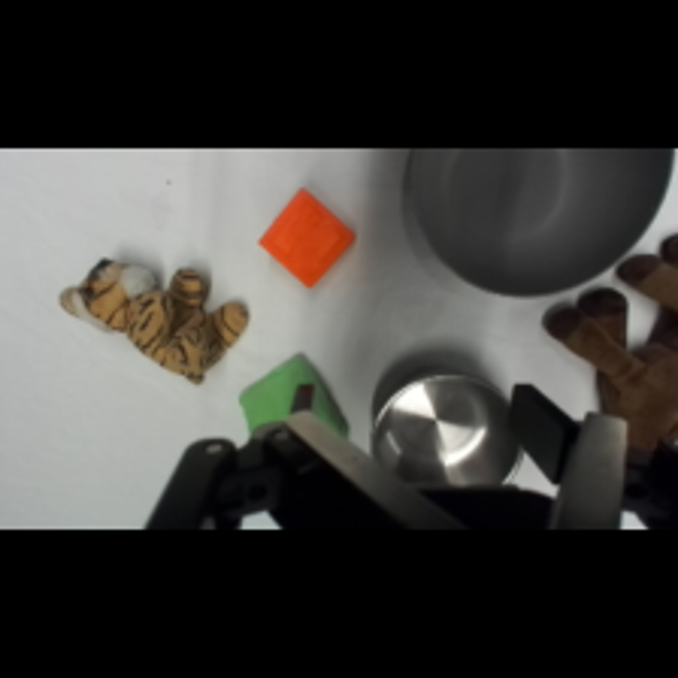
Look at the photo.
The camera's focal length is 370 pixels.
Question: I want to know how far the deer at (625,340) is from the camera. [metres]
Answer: 0.316m

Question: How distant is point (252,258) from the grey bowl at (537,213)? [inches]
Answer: 9.9in

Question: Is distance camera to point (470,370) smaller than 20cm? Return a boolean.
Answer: false

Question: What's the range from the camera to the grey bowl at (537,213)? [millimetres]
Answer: 310mm

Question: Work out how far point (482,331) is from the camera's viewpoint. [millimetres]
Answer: 343mm

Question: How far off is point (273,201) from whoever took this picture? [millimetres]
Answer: 327mm

